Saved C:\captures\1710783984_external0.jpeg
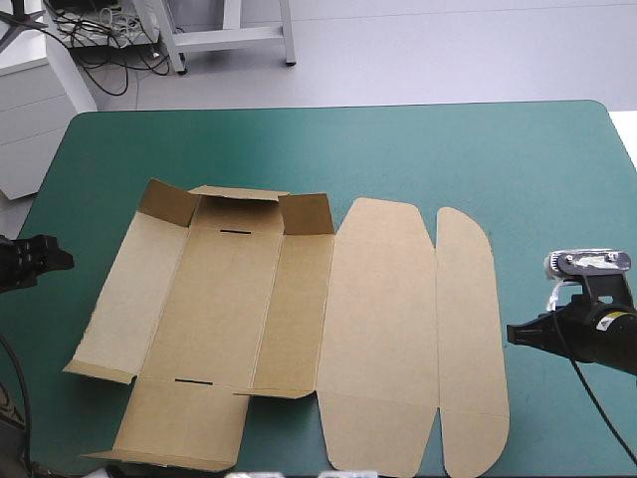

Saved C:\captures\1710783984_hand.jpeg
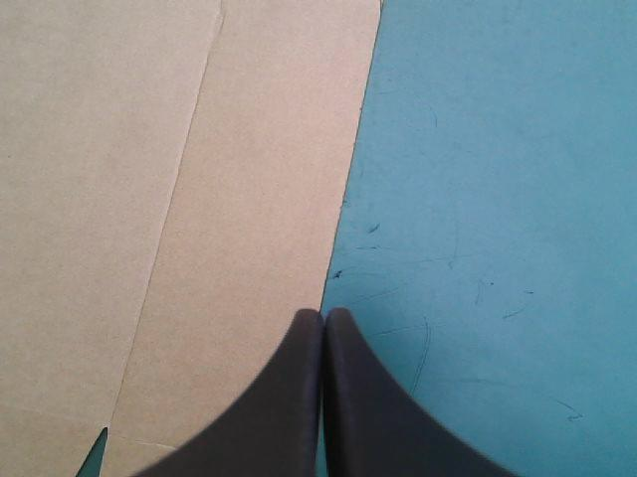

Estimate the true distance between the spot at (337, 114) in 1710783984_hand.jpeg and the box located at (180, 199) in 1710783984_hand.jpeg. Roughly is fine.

Around 10 centimeters

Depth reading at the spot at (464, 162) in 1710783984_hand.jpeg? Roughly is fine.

Around 28 centimeters

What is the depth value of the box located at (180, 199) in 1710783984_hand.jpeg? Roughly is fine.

Around 29 centimeters

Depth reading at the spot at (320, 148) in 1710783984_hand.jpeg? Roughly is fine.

Around 29 centimeters

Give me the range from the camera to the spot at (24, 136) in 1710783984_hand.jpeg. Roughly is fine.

Around 30 centimeters

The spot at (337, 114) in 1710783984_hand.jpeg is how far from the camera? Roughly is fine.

Around 29 centimeters

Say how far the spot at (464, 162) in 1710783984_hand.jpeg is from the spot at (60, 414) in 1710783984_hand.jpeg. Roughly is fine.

Around 26 centimeters

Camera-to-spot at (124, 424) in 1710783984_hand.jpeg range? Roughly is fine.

Around 26 centimeters

